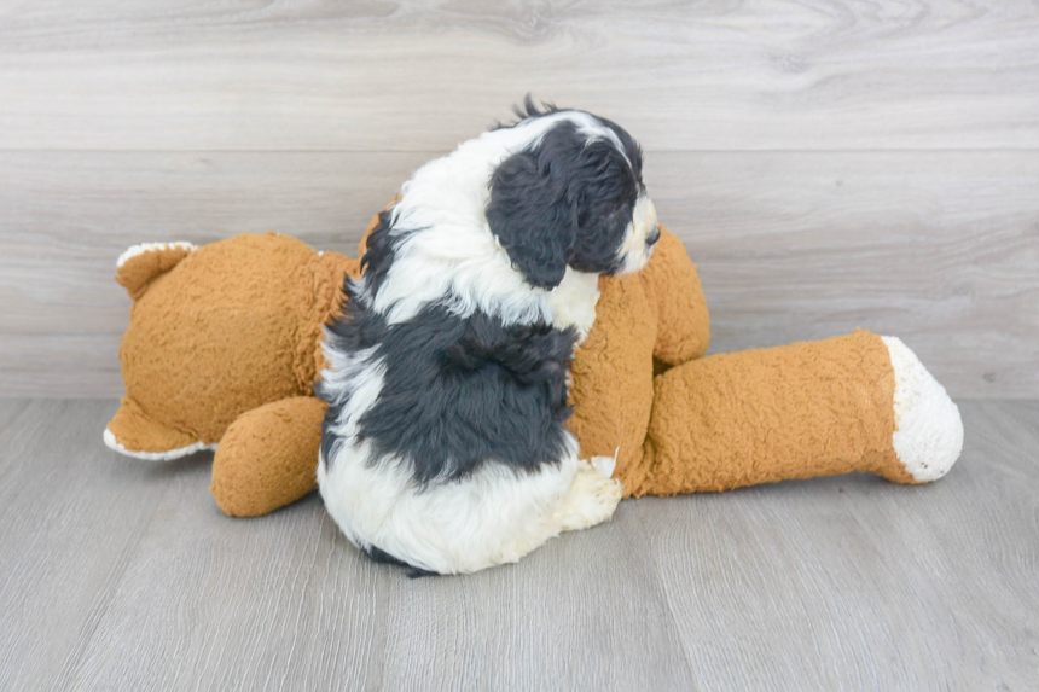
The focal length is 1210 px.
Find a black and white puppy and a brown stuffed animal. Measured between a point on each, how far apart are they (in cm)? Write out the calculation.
Black and white puppy: at (480, 346), depth ≈ 71.1 cm
Brown stuffed animal: at (625, 381), depth ≈ 79.6 cm
Difference across the image ≈ 9.7 cm
Depth difference = 79.6 - 71.1 = 8.5 cm
Distance = √(difference across the image² + depth difference²) = √(9.7² + 8.5²) = 12.9 cm
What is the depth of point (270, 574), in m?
0.757
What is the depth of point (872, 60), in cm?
90.6
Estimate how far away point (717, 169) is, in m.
0.927
